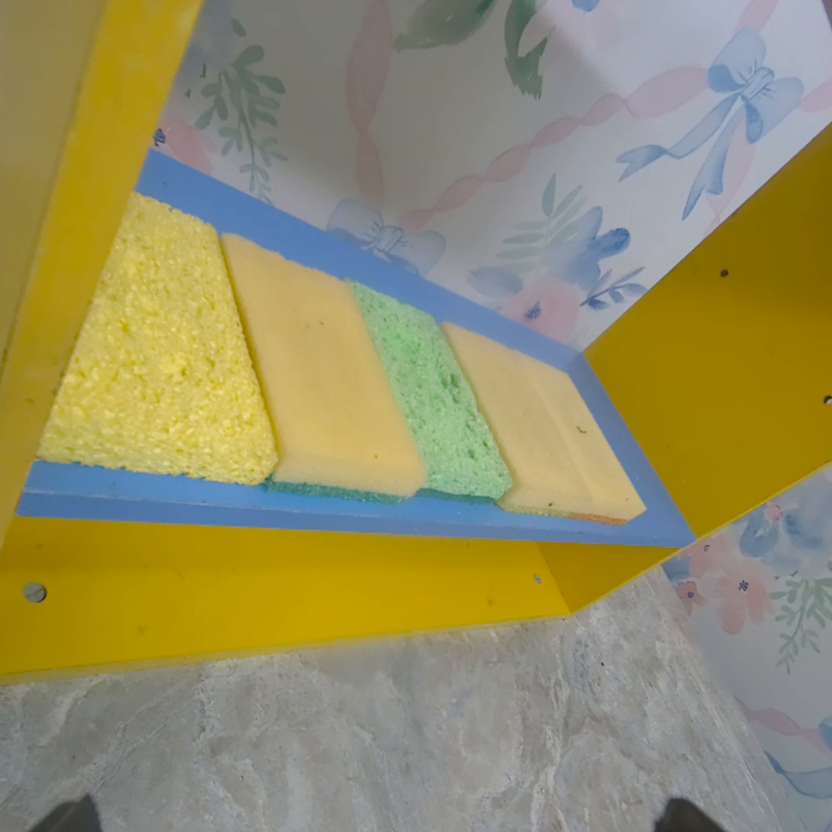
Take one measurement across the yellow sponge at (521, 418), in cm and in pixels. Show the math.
Actual size ~ 12.5 cm
Edges: (472, 332), (579, 518)
Apparent size = sqrt((579 - 472)**2 + (518 - 332)**2) = 215 px
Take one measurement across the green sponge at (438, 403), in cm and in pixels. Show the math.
Actual size ~ 11.5 cm
Edges: (402, 303), (474, 499)
Apparent size = sqrt((474 - 402)**2 + (499 - 303)**2) = 209 px
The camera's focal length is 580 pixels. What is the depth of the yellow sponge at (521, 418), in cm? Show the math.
Depth = focal length * actual size / apparent size = 580 * 12.5 / 215 = 33.7 cm
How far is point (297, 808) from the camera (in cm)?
30.9
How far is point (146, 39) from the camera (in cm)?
8.6
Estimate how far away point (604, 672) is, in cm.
56.3
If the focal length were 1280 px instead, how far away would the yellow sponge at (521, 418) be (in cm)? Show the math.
Depth = focal length * actual size / apparent size = 1280 * 12.5 / 215 = 74.4 cm
